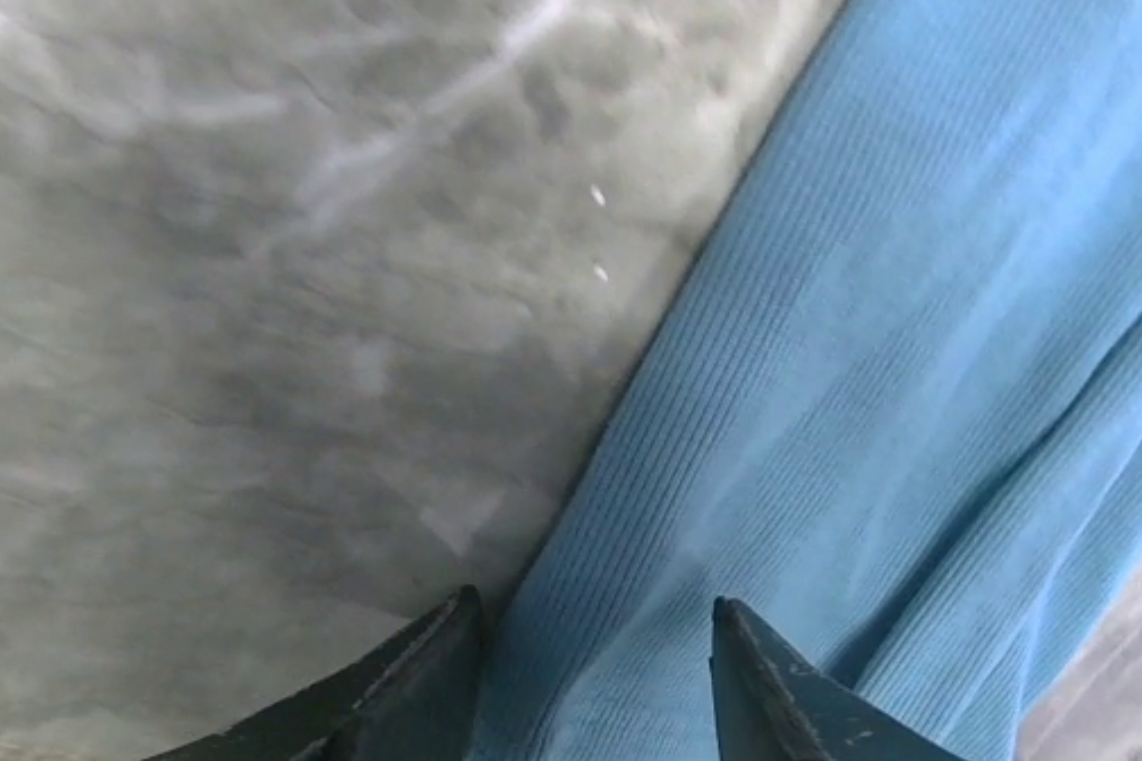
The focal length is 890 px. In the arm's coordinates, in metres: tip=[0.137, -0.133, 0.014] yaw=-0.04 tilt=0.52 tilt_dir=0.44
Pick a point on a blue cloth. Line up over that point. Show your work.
Blue cloth: at (1029, 250)
Going straight down, the gripper lands at: (586, 604)
Offset right in the picture ≈ 0.084 m
Offset up in the picture ≈ 0.047 m
Picture right, in the arm's axes = (cos(yaw), sin(yaw)) = (cos(-0.04), sin(-0.04)) = (0.999, -0.040)
Picture up, in the arm's axes = (-sin(yaw), cos(yaw)) = (0.040, 0.999)
Move = offset right × picture right + offset up × picture up = 0.084 × (0.999, -0.040) + 0.047 × (0.040, 0.999) = (0.086, 0.044) m
Target = tip + move = (0.137, -0.133) + (0.086, 0.044) = (0.223, -0.089) m
Length of the move = √(0.086² + 0.044²) = 0.097 m
Lined up already (within 0.02 m)? 0.097 ≥ 0.02, so no
